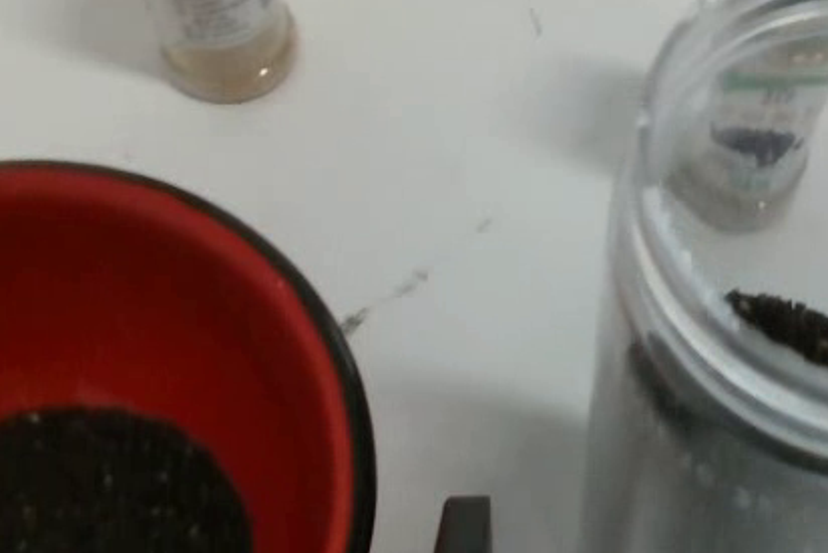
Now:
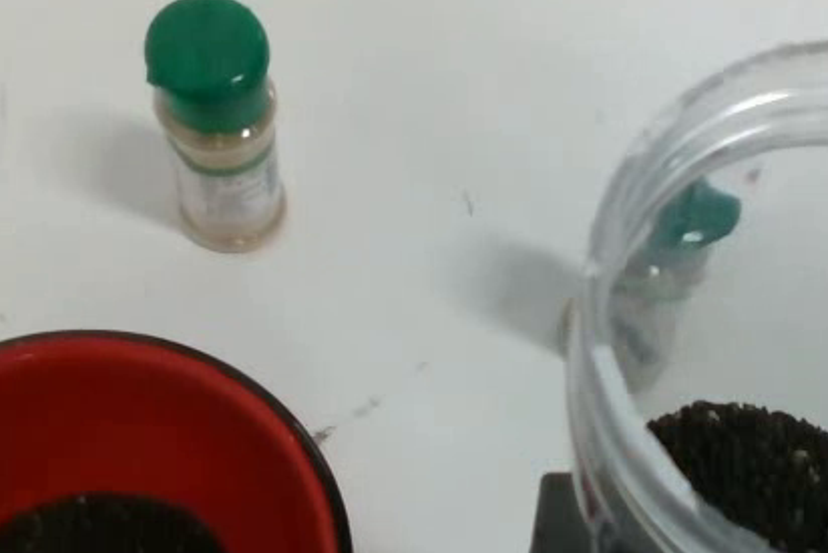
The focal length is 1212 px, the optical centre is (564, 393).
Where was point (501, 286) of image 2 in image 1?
[584, 120]
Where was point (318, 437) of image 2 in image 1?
[348, 324]
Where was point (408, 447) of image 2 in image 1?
[470, 331]
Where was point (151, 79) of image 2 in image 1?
out of view
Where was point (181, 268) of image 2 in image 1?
[167, 127]
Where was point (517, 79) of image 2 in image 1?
out of view
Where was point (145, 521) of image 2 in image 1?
[114, 439]
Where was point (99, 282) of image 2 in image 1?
[63, 151]
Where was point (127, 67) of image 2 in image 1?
out of view
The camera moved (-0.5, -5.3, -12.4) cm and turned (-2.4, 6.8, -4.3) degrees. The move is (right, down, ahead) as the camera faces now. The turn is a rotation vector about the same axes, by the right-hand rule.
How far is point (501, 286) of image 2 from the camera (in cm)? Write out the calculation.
Same point in image 1: (584, 120)
Lens distortion: small
Corrected for the turn = (584, 120) rotated by (2.4, -6.8, 4.3) degrees = (462, 62)
Disparity in y = 62 − 286 = -224 px
Pixels from centre = 62 − 393 = -331 px
Depth = (focal length × move down − pixels from centre × move ahead) / disparity = (1212 × (-5.3) − (-331) × (-12.4)) / (-224) = (-6423.6 − 4104.4) / (-224) = -10528 / (-224) = 47.0 cm
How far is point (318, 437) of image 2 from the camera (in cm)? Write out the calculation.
Same point in image 1: (348, 324)
Lens distortion: small
Corrected for the turn = (348, 324) rotated by (2.4, -6.8, 4.3) degrees = (203, 248)
Disparity in y = 248 − 437 = -189 px
Pixels from centre = 248 − 393 = -145 px
Depth = (focal length × move down − pixels from centre × move ahead) / disparity = (1212 × (-5.3) − (-145) × (-12.4)) / (-189) = (-6423.6 − 1798) / (-189) = -8221.6 / (-189) = 43.5 cm
